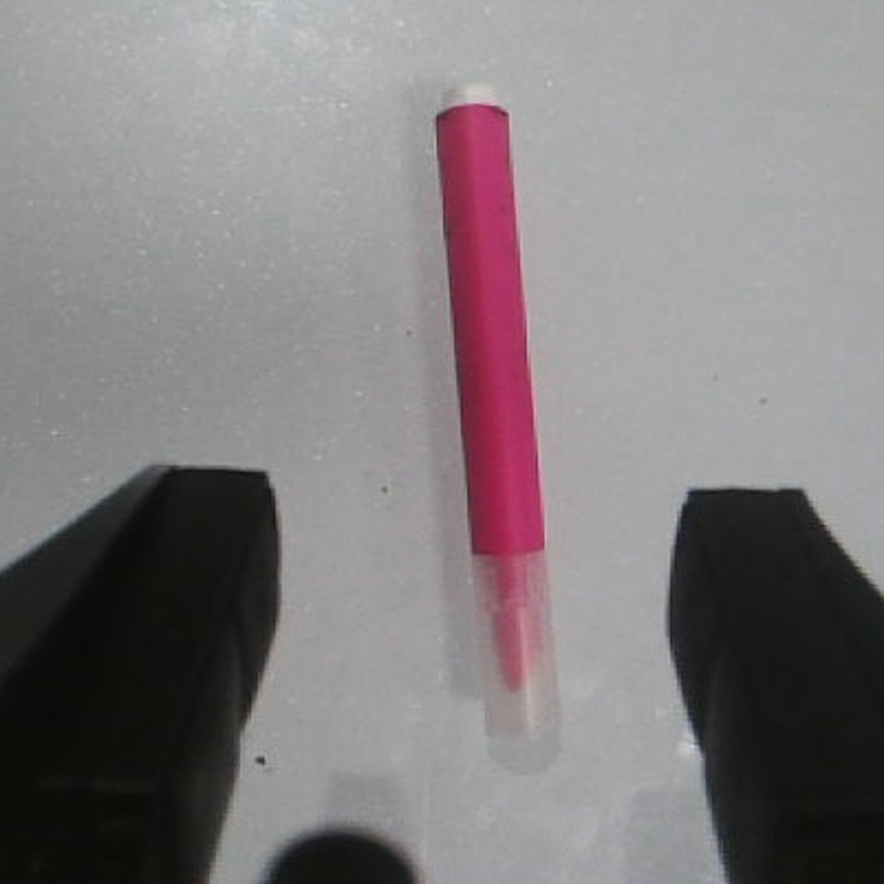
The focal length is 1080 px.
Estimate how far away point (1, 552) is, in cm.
21.8
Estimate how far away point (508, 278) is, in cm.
22.2
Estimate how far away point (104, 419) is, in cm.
22.3
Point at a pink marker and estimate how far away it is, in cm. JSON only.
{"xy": [475, 128], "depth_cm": 22.3}
